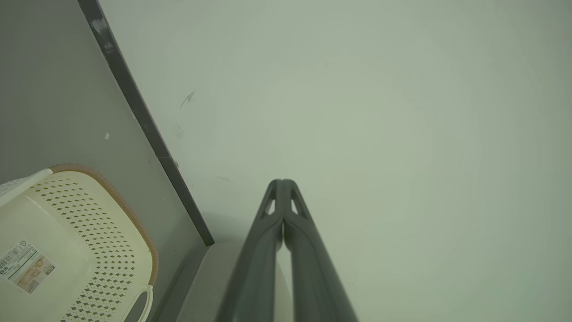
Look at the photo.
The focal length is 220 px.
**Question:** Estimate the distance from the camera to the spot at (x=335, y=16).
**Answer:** ~41.9 centimetres.

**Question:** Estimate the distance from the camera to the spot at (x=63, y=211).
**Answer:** ~38.3 centimetres.

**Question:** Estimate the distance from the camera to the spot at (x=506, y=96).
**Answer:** ~44.1 centimetres.

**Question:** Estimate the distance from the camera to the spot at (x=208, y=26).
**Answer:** ~45.7 centimetres.

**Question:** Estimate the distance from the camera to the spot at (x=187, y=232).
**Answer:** ~81.3 centimetres.

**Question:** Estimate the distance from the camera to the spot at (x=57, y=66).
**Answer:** ~40.5 centimetres.

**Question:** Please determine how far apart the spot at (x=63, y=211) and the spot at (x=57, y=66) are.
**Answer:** ~29.6 centimetres.

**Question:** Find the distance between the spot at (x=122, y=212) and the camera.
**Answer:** ~39.3 centimetres.

